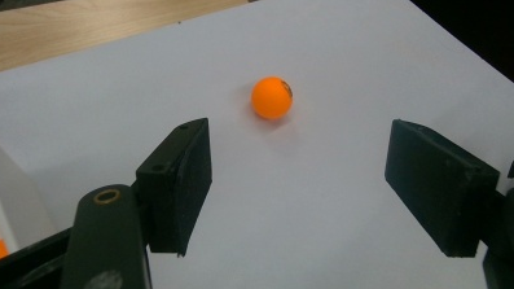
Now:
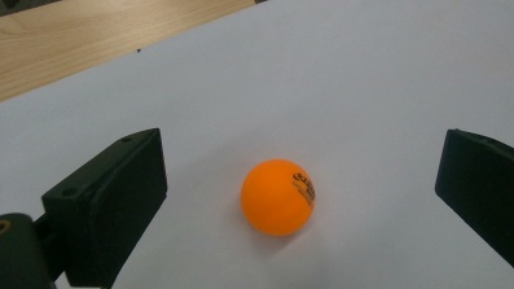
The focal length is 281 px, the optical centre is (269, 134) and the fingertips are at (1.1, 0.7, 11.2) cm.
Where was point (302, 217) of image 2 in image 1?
[286, 104]
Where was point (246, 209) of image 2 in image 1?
[254, 103]
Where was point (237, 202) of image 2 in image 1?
[248, 102]
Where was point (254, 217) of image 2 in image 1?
[258, 107]
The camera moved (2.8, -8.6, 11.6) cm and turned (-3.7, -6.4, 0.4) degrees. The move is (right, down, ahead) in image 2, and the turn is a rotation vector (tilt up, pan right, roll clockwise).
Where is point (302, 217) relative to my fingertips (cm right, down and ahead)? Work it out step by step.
Match in image 1: (286, 104)
Lens distortion: small
With the camera's turn undone = (286, 104) rotated by (3.7, 6.4, -0.4) degrees = (318, 85)
Parallax in y = 85 − 217 = -132 px
Pixels from centre = 85 − 134 = -49 px
Depth = (focal length × move down − pixels from centre × move ahead) ÷ parallax = (281 × (-8.6) − (-49) × 11.6) ÷ (-132) = (-2416.6 − (-568.4)) ÷ (-132) = -1848.2 ÷ (-132) = 14.0 cm
Right of the camera = (x − centre x) × depth ÷ focal length = (302 − 269) × 14.0 ÷ 281 = 1.6 cm
Down from the camera = (y − centre y) × depth ÷ focal length = (217 − 134) × 14.0 ÷ 281 = 4.1 cm
From the fingertips = (right, down, depth) − fingertips = (1.6, 4.1, 14.0) − (1.1, 0.7, 11.2) = (0.5, 3.4, 2.8) cm
Would the fingertips close on that exact spot? no
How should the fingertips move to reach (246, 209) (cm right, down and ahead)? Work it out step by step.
Match in image 1: (254, 103)
Lens distortion: small
With the camera's turn undone = (254, 103) rotated by (3.7, 6.4, -0.4) degrees = (285, 84)
Parallax in y = 84 − 209 = -125 px
Pixels from centre = 84 − 134 = -50 px
Depth = (focal length × move down − pixels from centre × move ahead) ÷ parallax = (281 × (-8.6) − (-50) × 11.6) ÷ (-125) = (-2416.6 − (-580)) ÷ (-125) = -1836.6 ÷ (-125) = 14.7 cm
Right of the camera = (x − centre x) × depth ÷ focal length = (246 − 269) × 14.7 ÷ 281 = -1.2 cm
Down from the camera = (y − centre y) × depth ÷ focal length = (209 − 134) × 14.7 ÷ 281 = 3.9 cm
From the fingertips = (right, down, depth) − fingertips = (-1.2, 3.9, 14.7) − (1.1, 0.7, 11.2) = (-2.3, 3.2, 3.5) cm
Would the fingertips close on that exact spot? no
